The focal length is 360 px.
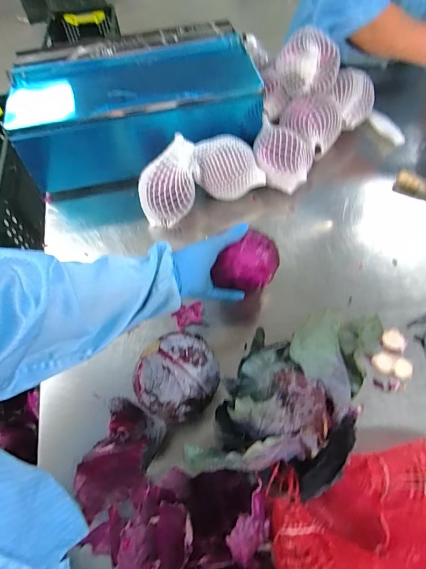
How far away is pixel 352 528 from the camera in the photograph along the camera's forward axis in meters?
0.482

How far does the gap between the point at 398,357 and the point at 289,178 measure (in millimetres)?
398

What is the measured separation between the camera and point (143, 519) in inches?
19.70

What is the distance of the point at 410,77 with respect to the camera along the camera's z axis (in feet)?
3.469

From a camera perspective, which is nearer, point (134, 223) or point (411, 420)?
point (411, 420)

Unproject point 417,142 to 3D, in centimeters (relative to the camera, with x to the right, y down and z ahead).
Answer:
(47.2, -32.8, 84.3)

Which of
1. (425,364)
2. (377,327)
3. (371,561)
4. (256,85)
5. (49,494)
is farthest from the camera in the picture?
(256,85)

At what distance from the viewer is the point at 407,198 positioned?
794 mm

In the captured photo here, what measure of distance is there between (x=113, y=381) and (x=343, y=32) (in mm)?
853

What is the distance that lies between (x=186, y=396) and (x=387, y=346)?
35.3cm

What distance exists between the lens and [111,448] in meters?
0.525

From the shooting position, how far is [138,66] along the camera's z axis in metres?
0.766

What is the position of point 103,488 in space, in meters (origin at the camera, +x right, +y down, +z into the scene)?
(-0.157, 0.290, 0.519)

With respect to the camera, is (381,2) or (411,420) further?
(381,2)

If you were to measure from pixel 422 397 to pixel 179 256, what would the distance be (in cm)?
43.6

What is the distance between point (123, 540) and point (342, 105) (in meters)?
0.871

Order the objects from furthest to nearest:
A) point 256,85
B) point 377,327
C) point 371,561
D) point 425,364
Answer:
point 256,85
point 425,364
point 377,327
point 371,561

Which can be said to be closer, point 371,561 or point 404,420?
point 371,561

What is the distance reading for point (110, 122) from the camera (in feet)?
2.339

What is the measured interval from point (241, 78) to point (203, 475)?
0.733 metres

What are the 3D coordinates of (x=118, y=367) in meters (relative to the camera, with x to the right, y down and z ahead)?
(-0.162, 0.141, 0.621)

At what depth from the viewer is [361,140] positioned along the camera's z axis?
88.5cm

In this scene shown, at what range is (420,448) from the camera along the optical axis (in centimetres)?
45.6
